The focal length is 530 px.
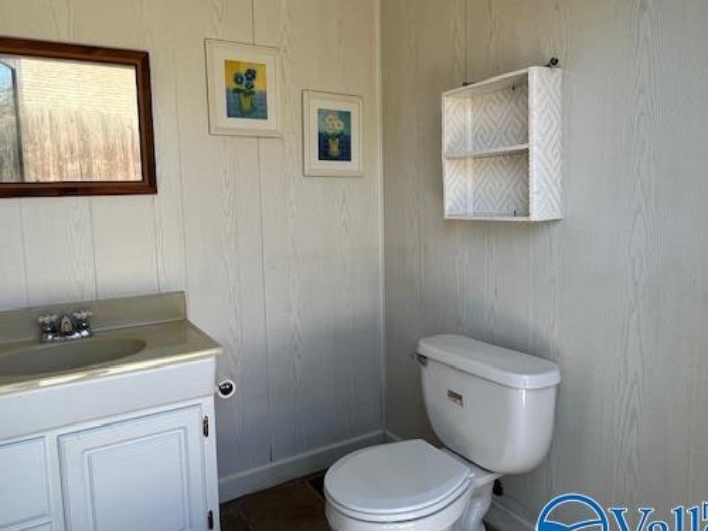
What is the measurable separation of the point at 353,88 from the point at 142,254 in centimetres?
121

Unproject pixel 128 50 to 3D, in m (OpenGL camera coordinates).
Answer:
(-0.84, 0.80, -1.96)

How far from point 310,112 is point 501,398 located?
1461mm

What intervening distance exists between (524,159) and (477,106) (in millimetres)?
298

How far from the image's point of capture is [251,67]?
7.23 feet

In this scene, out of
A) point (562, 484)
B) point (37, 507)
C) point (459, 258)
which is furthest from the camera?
point (459, 258)

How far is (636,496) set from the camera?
1.58 metres

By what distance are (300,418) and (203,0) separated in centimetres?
185

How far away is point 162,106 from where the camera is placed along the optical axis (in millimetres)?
2049

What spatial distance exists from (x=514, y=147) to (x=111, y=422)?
1.50 m

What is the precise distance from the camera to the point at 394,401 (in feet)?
8.73

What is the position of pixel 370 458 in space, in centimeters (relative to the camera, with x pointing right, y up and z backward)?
(5, -62, -172)

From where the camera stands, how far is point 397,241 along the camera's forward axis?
254 centimetres

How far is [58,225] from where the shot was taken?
1.91 meters

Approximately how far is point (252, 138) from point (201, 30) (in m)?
0.46

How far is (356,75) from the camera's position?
8.15 ft

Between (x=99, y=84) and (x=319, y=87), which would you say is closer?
(x=99, y=84)

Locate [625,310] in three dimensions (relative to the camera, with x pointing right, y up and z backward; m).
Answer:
(0.80, -0.13, -1.56)

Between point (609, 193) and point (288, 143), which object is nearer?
point (609, 193)

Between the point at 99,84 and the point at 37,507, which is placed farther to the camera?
the point at 99,84

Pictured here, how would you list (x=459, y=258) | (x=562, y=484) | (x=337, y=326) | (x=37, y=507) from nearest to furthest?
(x=37, y=507) → (x=562, y=484) → (x=459, y=258) → (x=337, y=326)

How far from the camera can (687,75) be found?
135 centimetres

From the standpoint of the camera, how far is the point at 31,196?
1850 millimetres
